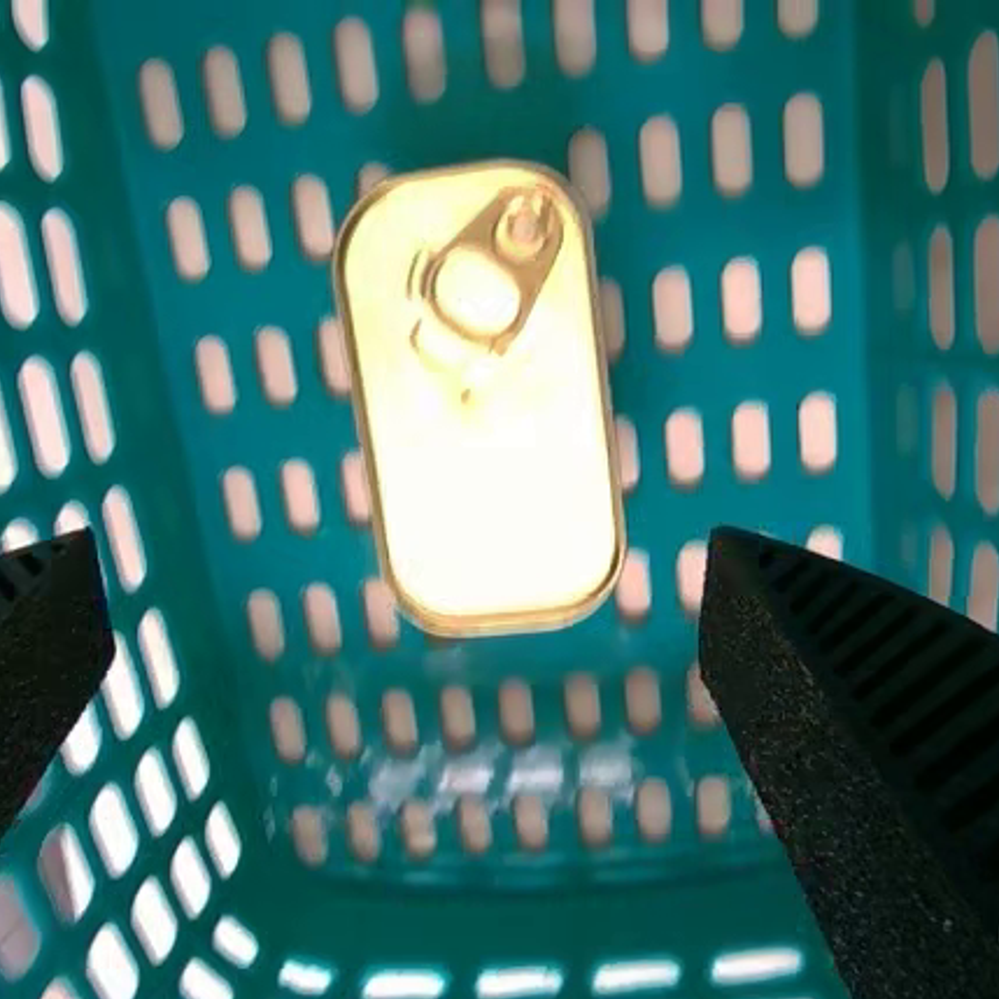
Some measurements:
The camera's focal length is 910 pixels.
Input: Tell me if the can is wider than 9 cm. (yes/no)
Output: No.
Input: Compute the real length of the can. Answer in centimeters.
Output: 10.4 cm.
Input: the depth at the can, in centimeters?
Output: 20.7 cm.
